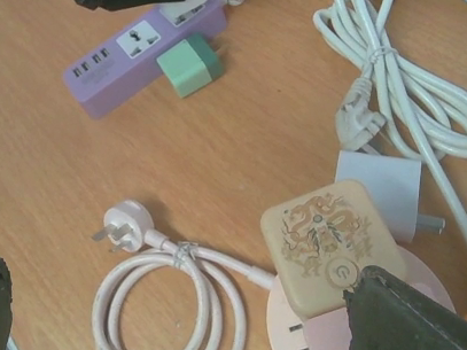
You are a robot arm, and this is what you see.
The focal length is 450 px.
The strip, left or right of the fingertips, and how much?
4.6 cm to the left
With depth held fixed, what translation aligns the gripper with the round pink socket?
6.2 cm to the right, then 14.4 cm down
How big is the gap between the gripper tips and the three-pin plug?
23.6 cm
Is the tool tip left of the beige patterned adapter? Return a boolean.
true
